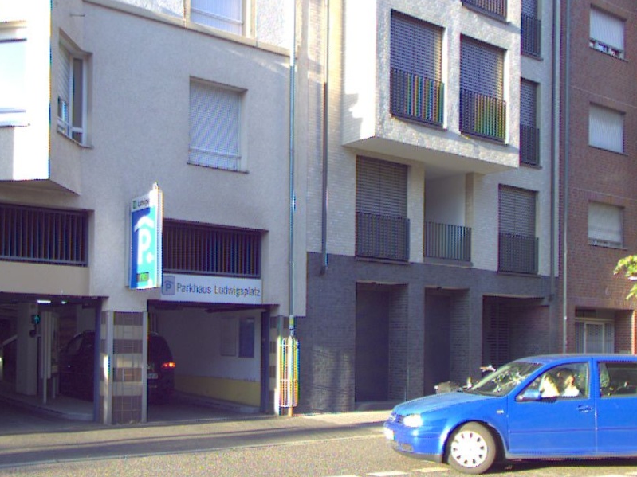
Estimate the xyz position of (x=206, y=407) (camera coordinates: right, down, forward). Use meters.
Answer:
(-2.36, 3.41, 16.20)

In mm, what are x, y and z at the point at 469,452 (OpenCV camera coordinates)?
(1829, 2510, 9693)

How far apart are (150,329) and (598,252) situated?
1423 cm

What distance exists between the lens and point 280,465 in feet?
31.2

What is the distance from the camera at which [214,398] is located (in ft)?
57.3

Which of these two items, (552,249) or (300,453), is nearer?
(300,453)

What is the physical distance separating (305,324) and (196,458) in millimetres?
7384

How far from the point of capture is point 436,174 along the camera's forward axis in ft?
71.6

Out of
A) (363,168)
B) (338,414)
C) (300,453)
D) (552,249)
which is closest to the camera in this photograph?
(300,453)

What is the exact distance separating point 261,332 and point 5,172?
6555 mm

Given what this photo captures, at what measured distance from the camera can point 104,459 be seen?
381 inches

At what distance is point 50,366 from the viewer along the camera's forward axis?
16.4 m

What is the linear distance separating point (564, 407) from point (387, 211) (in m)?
9.63

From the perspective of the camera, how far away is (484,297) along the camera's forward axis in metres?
24.5

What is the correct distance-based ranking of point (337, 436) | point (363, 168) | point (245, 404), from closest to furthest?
point (337, 436) → point (245, 404) → point (363, 168)

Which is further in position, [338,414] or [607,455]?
[338,414]

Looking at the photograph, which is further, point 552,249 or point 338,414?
point 552,249

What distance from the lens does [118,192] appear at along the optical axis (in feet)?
46.8

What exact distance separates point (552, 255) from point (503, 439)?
14368 millimetres

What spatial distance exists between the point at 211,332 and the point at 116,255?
5039 mm

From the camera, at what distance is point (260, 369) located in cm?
1677

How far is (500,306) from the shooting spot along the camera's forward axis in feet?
78.4

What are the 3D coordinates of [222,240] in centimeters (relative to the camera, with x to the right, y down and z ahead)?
(-199, 4, 1607)
